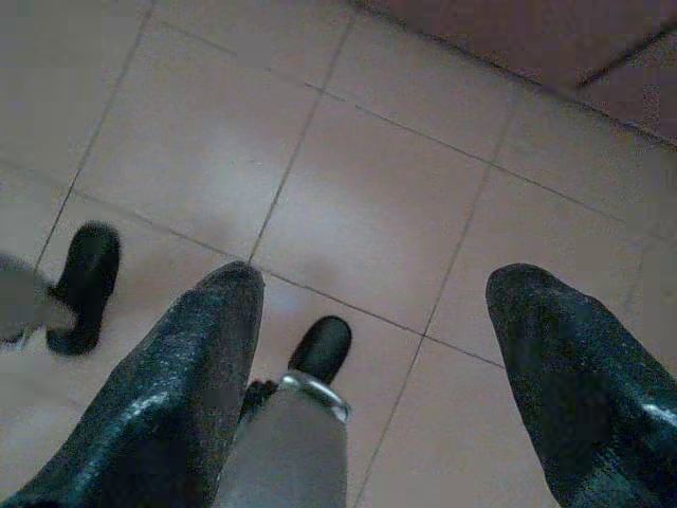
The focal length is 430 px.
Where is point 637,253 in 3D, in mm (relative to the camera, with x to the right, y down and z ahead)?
(470, 8, 674)

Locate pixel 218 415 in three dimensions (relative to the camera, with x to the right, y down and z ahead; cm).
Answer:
(-2.0, 2.8, 7.0)

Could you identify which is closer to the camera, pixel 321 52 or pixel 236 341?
pixel 236 341

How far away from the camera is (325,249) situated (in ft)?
2.22

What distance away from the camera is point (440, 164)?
26.88 inches

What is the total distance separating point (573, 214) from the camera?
26.68 inches

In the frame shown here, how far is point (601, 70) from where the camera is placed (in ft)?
1.84

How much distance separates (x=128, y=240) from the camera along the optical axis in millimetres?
662

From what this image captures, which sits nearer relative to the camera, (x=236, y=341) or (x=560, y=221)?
(x=236, y=341)

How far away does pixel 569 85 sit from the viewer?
0.63 meters

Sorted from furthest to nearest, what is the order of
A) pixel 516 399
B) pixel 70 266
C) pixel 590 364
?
pixel 70 266 → pixel 516 399 → pixel 590 364

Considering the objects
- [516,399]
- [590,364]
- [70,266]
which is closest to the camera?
[590,364]

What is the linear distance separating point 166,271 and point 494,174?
54.1 cm

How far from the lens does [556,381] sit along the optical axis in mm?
72

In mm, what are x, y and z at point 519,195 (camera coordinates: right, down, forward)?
(288, -85, 682)

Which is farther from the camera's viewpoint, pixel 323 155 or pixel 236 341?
pixel 323 155

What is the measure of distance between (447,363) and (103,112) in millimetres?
658

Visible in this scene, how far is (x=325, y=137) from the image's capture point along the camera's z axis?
67.5 cm

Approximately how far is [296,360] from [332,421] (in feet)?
1.25

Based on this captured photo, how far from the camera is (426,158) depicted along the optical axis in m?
0.68

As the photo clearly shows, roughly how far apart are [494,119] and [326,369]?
0.48 metres

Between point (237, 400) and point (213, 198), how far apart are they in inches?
24.40

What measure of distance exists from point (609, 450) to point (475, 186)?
66.1 cm
